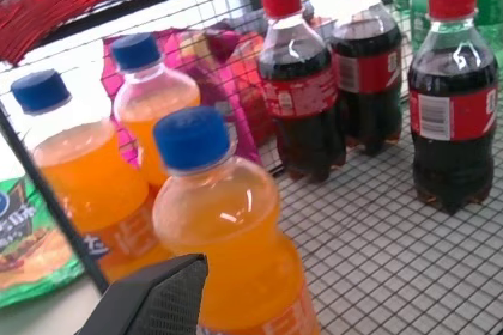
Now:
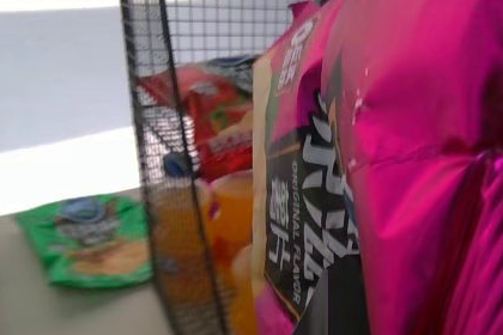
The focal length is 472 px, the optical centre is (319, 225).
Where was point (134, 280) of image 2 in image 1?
[65, 278]
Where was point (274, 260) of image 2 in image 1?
moved
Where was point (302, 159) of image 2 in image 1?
moved
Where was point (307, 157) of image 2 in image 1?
moved
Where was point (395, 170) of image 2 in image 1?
moved
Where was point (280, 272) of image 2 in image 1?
moved
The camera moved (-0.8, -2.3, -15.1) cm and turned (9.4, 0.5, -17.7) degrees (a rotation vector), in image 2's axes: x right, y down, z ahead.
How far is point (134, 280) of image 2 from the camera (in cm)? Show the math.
Match in image 1: (65, 278)
Lens distortion: small
With the camera's turn undone = (65, 278) rotated by (-9.4, -0.5, 17.7) degrees = (39, 274)
Parallax in x = 39 - 134 = -95 px
Pixels from centre = 39 - 319 = -280 px
Depth = (focal length · move right - pixels from centre · move ahead) / parallax = (472 · (-0.8) - (-280) · (-15.1)) / (-95) = (-377.6 - 4228) / (-95) = -4605.6 / (-95) = 48.5 cm
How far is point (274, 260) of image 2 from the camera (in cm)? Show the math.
Match in image 1: it moved, so can't triangulate
Depth ≈ 13.6 cm
